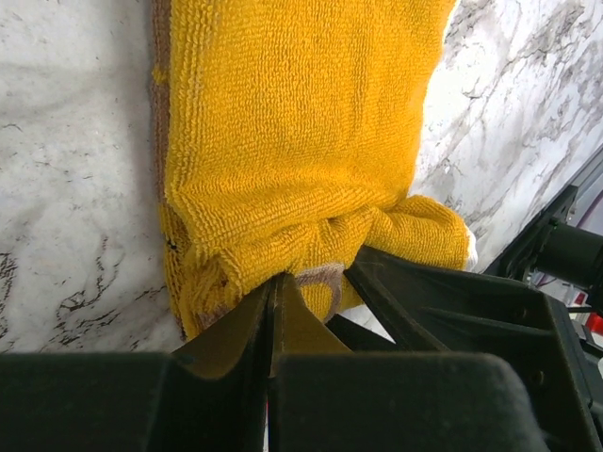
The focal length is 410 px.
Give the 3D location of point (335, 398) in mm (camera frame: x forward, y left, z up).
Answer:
(32, -3, -13)

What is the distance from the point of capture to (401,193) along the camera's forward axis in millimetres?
198

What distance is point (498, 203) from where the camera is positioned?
1.161 ft

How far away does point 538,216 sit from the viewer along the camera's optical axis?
1.524ft

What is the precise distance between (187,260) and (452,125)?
184 mm

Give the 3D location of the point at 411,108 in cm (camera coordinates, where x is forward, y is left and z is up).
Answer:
(18.1, -4.8, 5.2)

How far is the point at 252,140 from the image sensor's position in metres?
0.128

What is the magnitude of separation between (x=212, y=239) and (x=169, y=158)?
1.03 inches

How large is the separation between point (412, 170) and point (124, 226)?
13.5 centimetres

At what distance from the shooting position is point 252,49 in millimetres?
118

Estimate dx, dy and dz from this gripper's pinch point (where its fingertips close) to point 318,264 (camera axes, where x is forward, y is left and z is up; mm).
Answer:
(1, -17, 6)

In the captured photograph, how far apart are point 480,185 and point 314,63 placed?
0.217 m

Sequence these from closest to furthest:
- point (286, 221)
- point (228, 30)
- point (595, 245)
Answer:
point (228, 30) → point (286, 221) → point (595, 245)

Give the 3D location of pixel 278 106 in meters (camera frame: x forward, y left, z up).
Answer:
(0.130, 0.007, 0.038)

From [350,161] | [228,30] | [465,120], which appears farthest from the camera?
[465,120]

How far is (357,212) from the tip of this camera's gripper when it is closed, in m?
0.047

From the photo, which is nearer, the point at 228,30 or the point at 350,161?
the point at 228,30

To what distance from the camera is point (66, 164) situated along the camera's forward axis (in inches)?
4.01

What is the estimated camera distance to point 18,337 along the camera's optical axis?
0.356 feet

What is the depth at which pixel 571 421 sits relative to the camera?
0.407 ft

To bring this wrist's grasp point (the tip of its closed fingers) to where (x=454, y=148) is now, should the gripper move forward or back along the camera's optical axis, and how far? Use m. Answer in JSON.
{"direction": "forward", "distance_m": 0.105}

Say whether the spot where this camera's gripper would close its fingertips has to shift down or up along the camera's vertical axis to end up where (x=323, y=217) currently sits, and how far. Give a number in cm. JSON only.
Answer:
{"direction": "up", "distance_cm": 2.3}

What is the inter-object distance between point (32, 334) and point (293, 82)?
107mm

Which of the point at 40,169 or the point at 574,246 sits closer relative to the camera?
the point at 40,169

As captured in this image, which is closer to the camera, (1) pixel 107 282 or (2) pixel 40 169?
(2) pixel 40 169

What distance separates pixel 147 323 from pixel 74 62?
83 millimetres

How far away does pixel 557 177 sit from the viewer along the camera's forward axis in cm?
46.3
